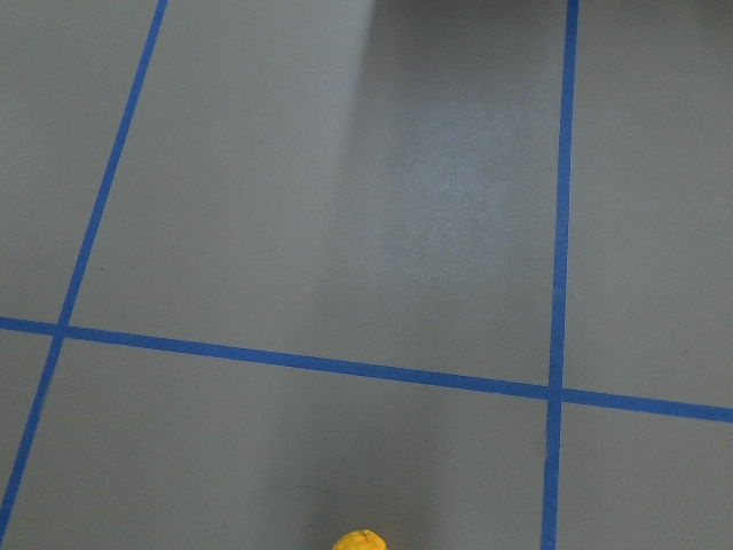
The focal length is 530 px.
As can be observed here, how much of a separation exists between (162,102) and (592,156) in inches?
15.41

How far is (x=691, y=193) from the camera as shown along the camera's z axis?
42.8 centimetres

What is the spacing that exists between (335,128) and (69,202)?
0.816 ft

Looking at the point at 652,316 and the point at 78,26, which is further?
the point at 78,26

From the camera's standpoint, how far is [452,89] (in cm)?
47.3

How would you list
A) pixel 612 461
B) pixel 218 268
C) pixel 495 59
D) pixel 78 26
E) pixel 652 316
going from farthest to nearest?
pixel 78 26 → pixel 495 59 → pixel 218 268 → pixel 652 316 → pixel 612 461

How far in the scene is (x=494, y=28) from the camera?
1.599 feet

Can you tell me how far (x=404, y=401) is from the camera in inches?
15.84

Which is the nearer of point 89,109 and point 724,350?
point 724,350

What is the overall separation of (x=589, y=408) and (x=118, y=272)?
1.295 feet

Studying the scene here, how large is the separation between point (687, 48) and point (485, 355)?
1.083 ft

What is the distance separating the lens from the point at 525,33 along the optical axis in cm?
48.3

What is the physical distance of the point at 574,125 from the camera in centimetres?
45.4

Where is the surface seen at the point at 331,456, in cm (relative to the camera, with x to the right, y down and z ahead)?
(-2.6, 13.7, 39.6)

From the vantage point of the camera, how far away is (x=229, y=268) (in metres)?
0.444

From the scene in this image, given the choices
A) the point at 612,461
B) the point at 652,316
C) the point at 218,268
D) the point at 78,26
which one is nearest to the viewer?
the point at 612,461

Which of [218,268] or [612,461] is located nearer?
[612,461]

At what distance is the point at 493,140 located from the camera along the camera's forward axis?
17.96 inches

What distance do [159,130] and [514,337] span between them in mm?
365

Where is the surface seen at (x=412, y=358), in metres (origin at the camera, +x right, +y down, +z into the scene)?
(0.036, 0.066, 0.411)

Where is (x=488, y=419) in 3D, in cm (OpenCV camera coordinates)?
(9.1, 10.9, 39.3)

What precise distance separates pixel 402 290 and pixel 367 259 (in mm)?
39

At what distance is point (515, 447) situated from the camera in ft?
1.268
